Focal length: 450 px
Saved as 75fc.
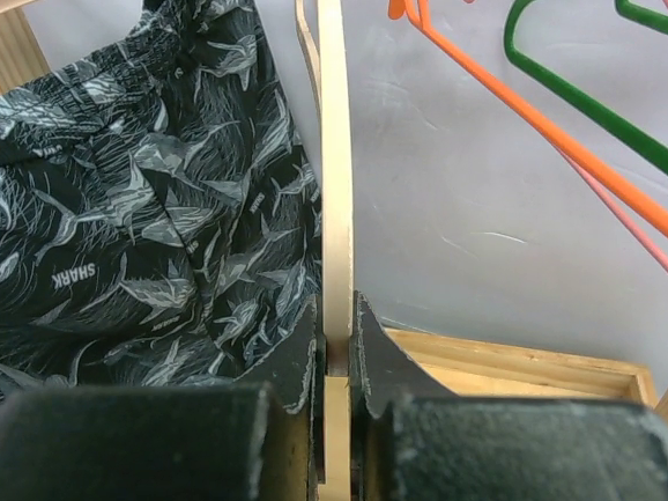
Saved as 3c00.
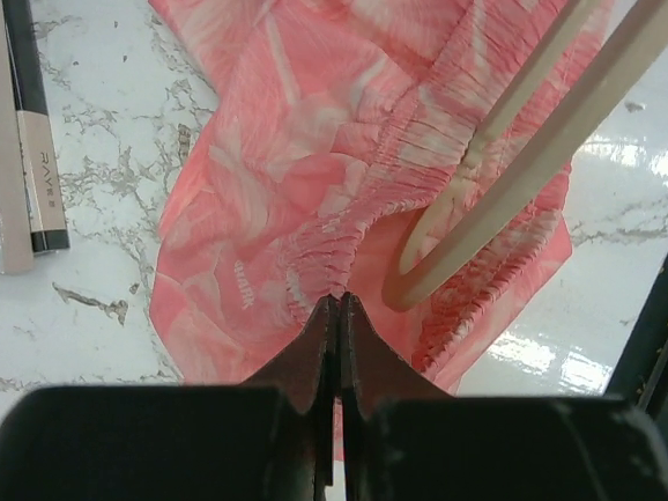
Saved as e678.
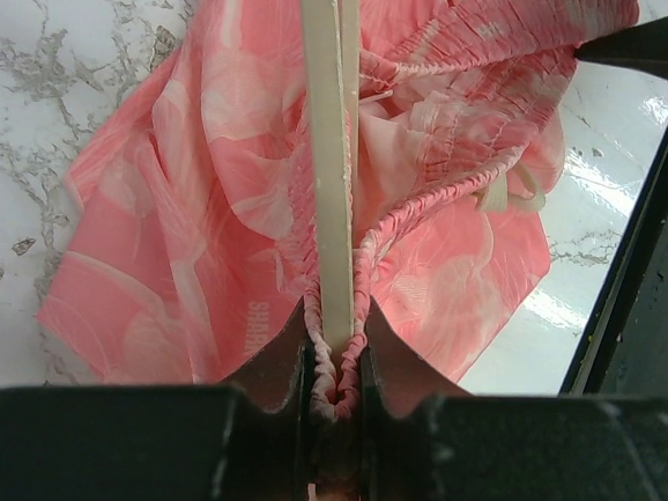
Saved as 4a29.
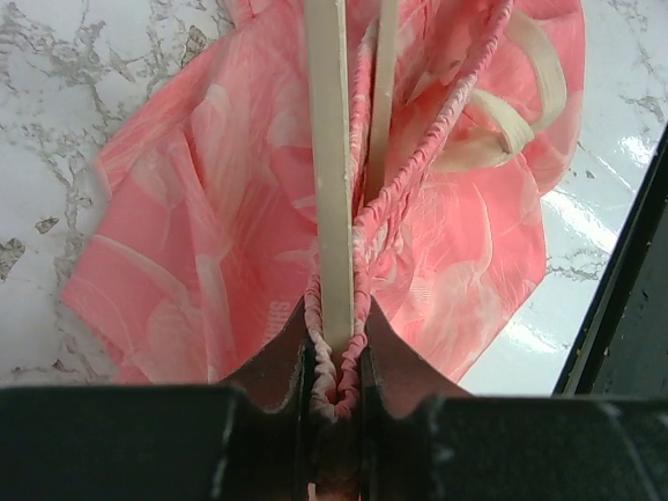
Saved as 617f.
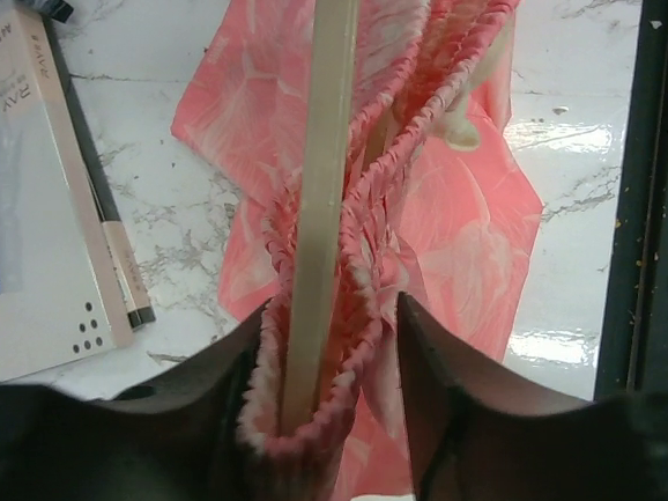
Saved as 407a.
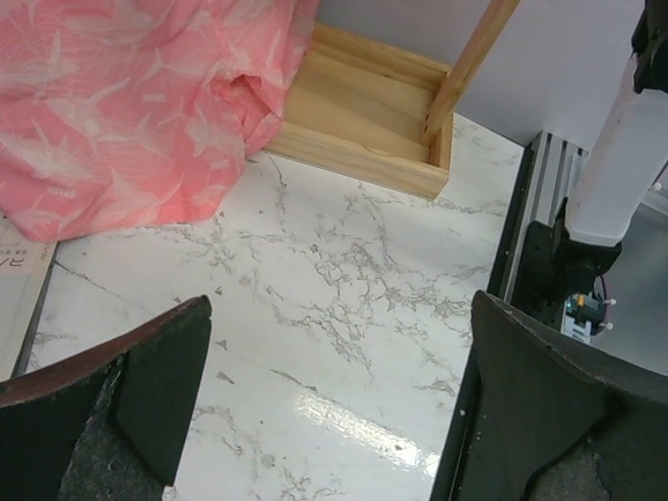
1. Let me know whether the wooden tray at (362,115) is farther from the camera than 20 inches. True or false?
True
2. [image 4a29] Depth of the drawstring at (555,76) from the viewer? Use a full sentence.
The scene depth at the drawstring at (555,76) is 9.0 inches.
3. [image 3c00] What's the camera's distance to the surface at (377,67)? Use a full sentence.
Relative to the camera, the surface at (377,67) sits at a depth of 9.4 inches.
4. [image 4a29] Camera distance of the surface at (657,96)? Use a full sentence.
The surface at (657,96) is at a depth of 13.4 inches.
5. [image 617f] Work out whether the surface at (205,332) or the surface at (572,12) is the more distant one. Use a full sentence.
Ranking the surface at (205,332) and the surface at (572,12) by depth, the farther comes out as the surface at (205,332).
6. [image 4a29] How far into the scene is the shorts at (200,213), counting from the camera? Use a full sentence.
Looking through the camera, the shorts at (200,213) are about 8.1 inches away.
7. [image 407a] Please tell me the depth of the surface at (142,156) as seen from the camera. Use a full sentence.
The surface at (142,156) appears at a camera distance of 20.7 inches.
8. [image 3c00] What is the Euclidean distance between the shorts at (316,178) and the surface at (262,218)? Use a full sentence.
The Euclidean distance from the shorts at (316,178) to the surface at (262,218) measures 1.5 inches.
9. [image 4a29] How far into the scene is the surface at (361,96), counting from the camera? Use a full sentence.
The surface at (361,96) is at a depth of 7.1 inches.
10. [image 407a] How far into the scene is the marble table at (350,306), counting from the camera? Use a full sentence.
The marble table at (350,306) lies at roughly 21.4 inches from the camera.
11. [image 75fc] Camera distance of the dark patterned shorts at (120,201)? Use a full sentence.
The dark patterned shorts at (120,201) lie at roughly 11.9 inches from the camera.
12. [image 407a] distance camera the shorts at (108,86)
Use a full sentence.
The z-distance from the camera to the shorts at (108,86) is 18.7 inches.
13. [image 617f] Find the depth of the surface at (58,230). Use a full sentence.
The distance between the lens and the surface at (58,230) is 15.1 inches.
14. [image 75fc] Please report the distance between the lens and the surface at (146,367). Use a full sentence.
The distance between the camera and the surface at (146,367) comes out to 15.8 inches.
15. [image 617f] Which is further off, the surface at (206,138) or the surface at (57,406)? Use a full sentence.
Depth comparison of the surface at (206,138) and the surface at (57,406): the farther is the surface at (206,138).
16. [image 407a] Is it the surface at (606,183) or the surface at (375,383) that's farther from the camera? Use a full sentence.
Of the two, the surface at (606,183) and the surface at (375,383), the farther is the surface at (375,383).
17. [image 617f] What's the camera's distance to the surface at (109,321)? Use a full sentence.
The depth of the surface at (109,321) is 14.5 inches.
